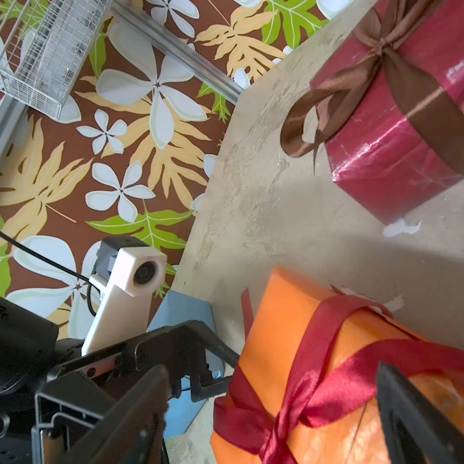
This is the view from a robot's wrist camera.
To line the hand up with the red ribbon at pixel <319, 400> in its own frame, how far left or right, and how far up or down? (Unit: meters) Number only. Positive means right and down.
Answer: 0.023, 0.036
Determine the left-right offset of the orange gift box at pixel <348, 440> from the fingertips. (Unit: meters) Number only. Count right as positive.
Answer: 0.033
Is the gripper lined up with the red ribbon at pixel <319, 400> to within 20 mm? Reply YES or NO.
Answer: NO
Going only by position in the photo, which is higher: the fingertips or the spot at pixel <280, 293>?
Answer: the spot at pixel <280, 293>
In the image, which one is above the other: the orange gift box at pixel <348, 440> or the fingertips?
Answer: the fingertips
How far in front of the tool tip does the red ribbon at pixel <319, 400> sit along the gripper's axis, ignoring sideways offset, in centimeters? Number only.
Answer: 1.6
